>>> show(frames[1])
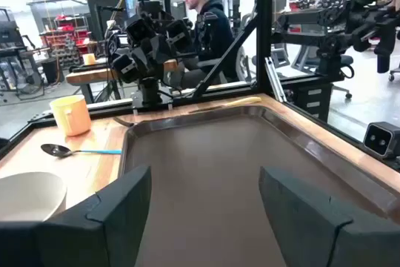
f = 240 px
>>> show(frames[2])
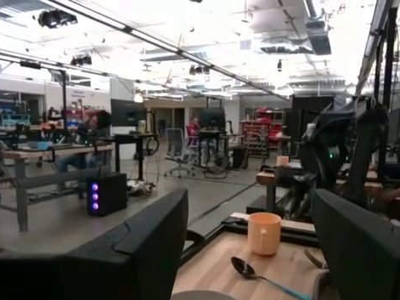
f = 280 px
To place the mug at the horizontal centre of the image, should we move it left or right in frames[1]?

right

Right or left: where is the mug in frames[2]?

right

